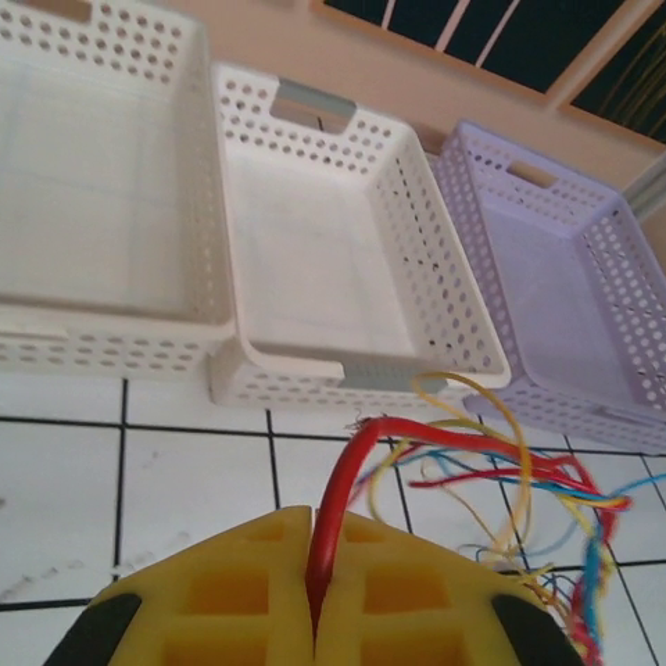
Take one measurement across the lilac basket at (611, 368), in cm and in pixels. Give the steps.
Actual size ≈ 37.5 cm
Edge pixels: (476, 127), (641, 451)
Size in pixels = √((641 - 476)² + (451 - 127)²) = 364 px
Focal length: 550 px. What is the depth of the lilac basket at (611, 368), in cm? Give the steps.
Depth = focal length × actual size / size in pixels = 550 × 37.5 / 364 = 56.7 cm
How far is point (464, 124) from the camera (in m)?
0.591
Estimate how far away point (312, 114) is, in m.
0.510
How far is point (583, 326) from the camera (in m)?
0.620
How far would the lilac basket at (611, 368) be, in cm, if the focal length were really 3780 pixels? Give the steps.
Depth = focal length × actual size / size in pixels = 3780 × 37.5 / 364 = 389.4 cm
